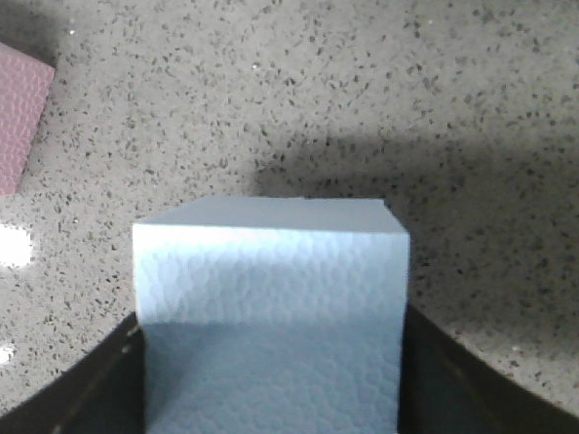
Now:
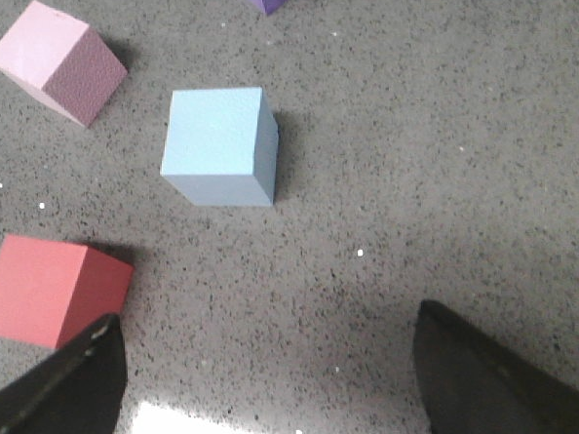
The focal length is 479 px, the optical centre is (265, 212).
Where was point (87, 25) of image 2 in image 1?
out of view
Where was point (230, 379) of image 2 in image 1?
out of view
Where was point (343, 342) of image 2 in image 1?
out of view
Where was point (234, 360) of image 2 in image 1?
out of view
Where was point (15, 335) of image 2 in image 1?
out of view
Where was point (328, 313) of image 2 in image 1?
out of view
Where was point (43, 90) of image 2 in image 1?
out of view
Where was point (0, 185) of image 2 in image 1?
out of view
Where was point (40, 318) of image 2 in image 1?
out of view
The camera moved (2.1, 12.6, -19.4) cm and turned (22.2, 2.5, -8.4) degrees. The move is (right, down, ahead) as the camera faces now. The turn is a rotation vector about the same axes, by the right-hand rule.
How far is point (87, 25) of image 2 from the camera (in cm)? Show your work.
Same point in image 1: out of view, so can't triangulate
Depth by eye ~ 35.0 cm
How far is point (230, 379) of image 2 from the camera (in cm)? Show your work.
Same point in image 1: out of view, so can't triangulate
Depth by eye ~ 30.7 cm
